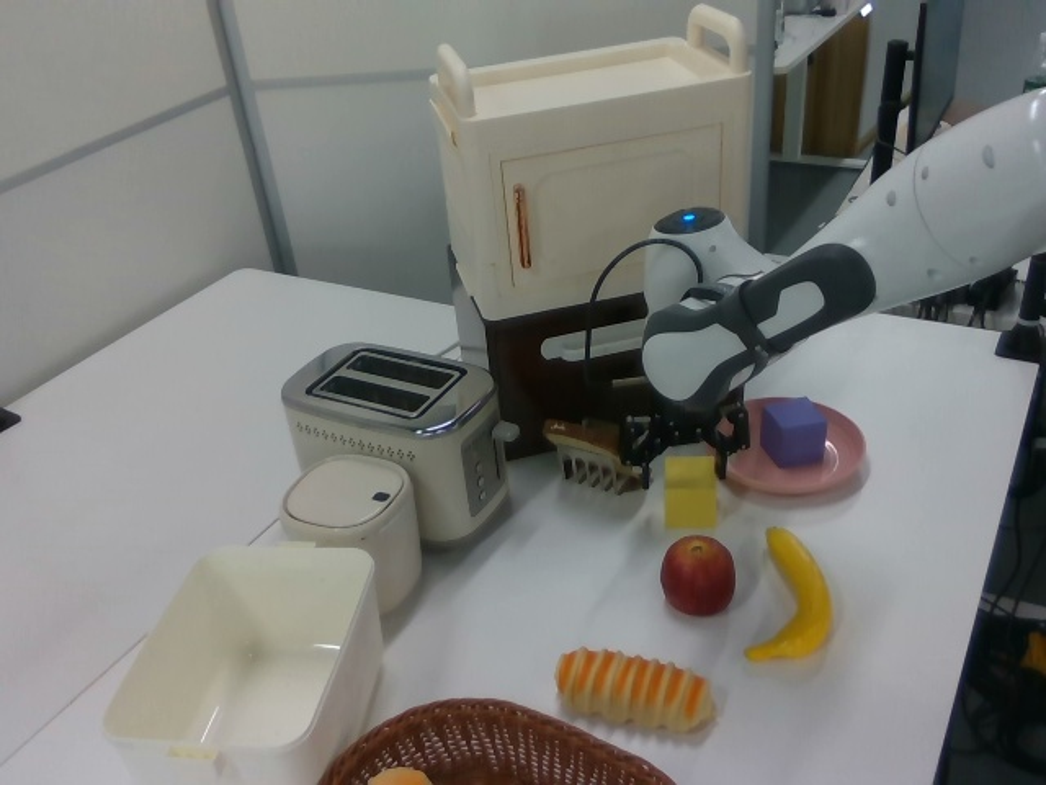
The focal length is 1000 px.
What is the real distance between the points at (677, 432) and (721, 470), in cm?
9.5
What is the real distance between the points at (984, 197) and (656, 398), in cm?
47.2
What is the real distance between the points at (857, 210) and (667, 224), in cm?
24.1
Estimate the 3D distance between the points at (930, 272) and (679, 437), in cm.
43.0
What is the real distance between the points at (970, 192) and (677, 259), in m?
0.33
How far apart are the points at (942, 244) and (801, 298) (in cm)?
11.1
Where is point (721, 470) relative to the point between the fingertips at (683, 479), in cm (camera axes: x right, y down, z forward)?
4.2, -1.3, -1.4
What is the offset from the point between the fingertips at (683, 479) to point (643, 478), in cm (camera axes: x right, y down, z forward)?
-5.1, -0.3, -1.7
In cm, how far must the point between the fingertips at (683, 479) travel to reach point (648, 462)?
6.6
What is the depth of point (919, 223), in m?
0.71
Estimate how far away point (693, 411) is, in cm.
107.3
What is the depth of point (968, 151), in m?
0.68
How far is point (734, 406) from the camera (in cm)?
112.4
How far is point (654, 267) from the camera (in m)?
0.98
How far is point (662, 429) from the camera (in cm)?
111.8
